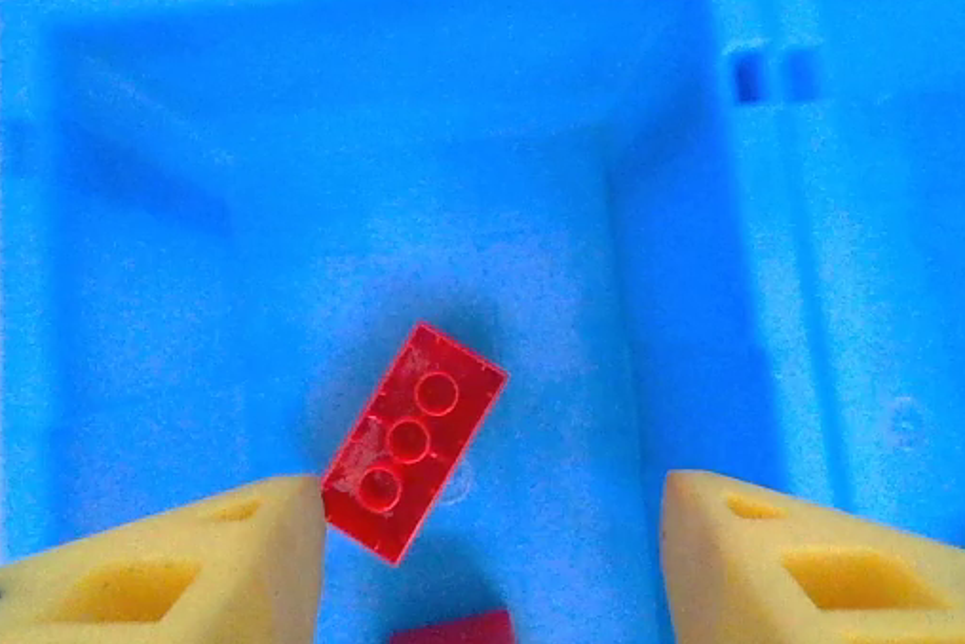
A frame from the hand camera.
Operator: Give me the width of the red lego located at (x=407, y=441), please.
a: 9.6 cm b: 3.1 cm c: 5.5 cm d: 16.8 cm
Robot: b: 3.1 cm
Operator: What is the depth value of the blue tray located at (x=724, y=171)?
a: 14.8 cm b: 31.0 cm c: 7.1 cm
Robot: a: 14.8 cm
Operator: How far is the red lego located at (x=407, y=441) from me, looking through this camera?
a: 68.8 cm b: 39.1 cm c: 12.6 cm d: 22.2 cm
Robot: d: 22.2 cm
